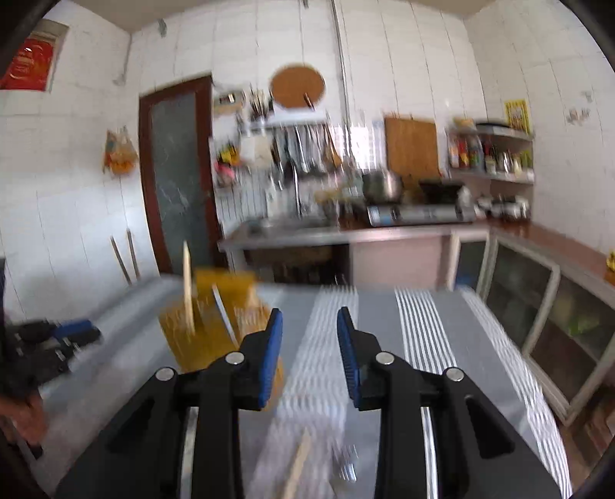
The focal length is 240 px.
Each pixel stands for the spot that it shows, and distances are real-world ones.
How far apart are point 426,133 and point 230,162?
1384 mm

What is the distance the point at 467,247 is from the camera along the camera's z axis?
1129 millimetres

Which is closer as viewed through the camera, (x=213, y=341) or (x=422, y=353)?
(x=213, y=341)

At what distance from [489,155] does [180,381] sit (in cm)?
198.8

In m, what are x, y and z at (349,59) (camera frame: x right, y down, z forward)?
(0.296, -1.367, 1.239)

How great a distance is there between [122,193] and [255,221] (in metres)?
1.21

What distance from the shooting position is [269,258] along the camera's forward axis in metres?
1.18

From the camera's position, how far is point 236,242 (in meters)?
1.07

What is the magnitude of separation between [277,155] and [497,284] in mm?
1610

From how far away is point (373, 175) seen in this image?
1192 mm

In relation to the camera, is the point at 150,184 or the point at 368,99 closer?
the point at 368,99

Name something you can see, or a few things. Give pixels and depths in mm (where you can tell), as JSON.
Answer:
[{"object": "basket", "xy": [215, 331], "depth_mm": 255}, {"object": "chopstick", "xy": [298, 465]}]

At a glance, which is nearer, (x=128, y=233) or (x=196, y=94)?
(x=196, y=94)

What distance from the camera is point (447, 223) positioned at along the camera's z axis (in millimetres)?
1139

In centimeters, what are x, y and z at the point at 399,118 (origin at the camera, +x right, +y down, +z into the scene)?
(64.9, -94.5, 138.9)

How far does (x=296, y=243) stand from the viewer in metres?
1.06

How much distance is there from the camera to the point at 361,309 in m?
0.49

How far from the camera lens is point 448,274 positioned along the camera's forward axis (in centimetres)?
117.3
